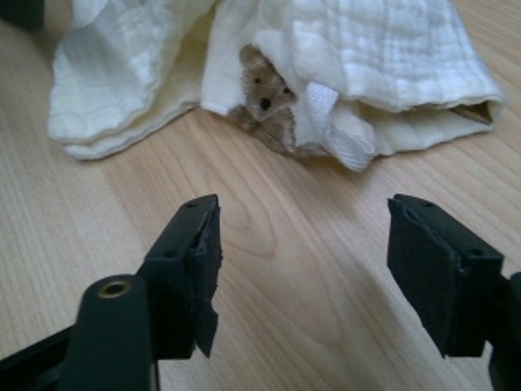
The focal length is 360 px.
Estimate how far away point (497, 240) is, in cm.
12.0
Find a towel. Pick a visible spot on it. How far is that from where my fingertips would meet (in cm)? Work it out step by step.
Where the fingertips would meet: pixel (302, 216), depth ≈ 11.2 cm
Towel: pixel (352, 80), depth ≈ 11.8 cm
Forward = object depth - fingertip depth = 11.8 - 11.2 = 0.6 cm
Right of the fingertips ≈ 1.7 cm
Down from the fingertips ≈ -4.5 cm
Distance = √(forward² + right² + down²) = √(0.6² + 1.7² + (-4.5)²) = 4.8 cm
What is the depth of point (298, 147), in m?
0.137
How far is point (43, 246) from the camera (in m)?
0.132
